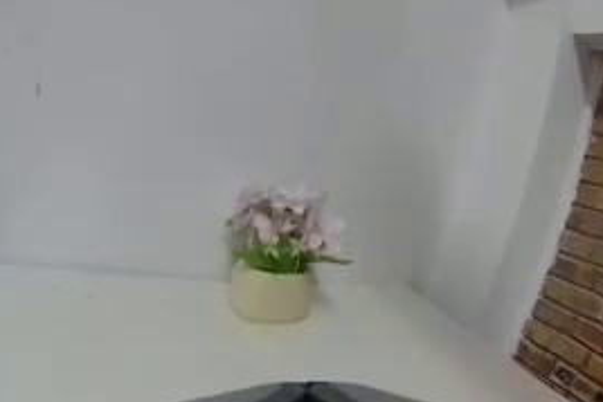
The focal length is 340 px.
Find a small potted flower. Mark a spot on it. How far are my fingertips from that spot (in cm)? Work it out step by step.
Where the fingertips would meet: at (330, 363), depth ~ 11.0 cm
Small potted flower: at (282, 234), depth ~ 45.3 cm
Ahead = object depth - fingertip depth = 45.3 - 11.0 = 34.3 cm
Right of the fingertips ~ -4.1 cm
Down from the fingertips ~ -1.8 cm
Straight-line distance = sqrt(ahead**2 + right**2 + down**2) = sqrt(34.3**2 + (-4.1)**2 + (-1.8)**2) = 34.6 cm
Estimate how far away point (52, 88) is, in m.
0.394
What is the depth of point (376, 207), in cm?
68.1
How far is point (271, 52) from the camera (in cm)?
51.0
